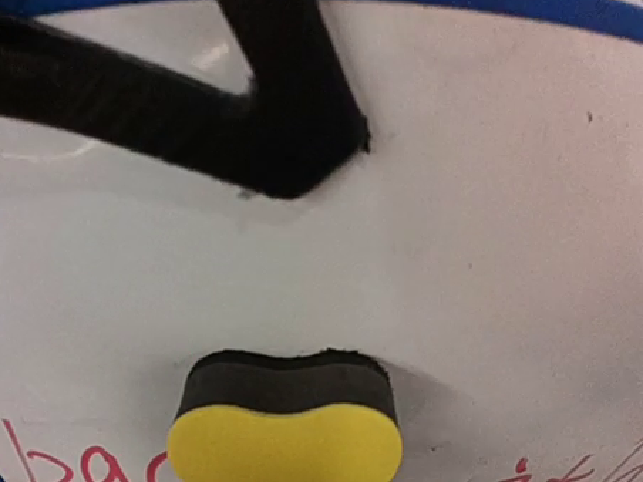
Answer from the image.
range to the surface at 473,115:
6.4 cm.
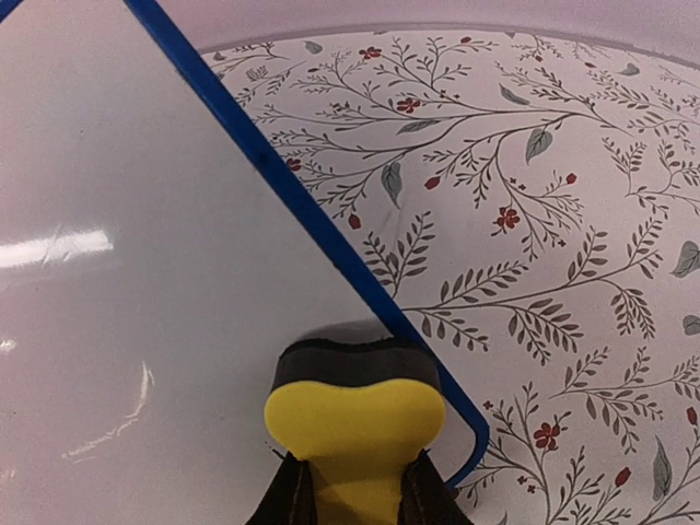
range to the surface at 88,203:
6.8 cm.
